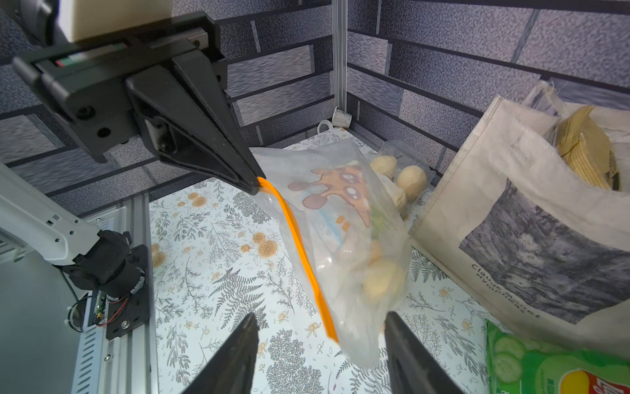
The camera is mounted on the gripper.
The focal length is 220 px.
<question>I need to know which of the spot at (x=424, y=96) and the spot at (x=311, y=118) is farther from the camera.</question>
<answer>The spot at (x=311, y=118).</answer>
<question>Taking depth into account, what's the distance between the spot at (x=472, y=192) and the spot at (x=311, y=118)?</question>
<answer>63.9 cm.</answer>
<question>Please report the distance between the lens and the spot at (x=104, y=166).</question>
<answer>59.7 cm.</answer>
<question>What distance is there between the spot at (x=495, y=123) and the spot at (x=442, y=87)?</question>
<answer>28.0 cm.</answer>
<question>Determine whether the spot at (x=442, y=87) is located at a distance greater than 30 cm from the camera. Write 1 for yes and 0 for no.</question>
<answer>1</answer>
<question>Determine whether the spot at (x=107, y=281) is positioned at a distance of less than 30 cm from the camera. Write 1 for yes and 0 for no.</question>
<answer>0</answer>
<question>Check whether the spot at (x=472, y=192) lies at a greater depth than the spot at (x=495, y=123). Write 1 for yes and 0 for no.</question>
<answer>1</answer>
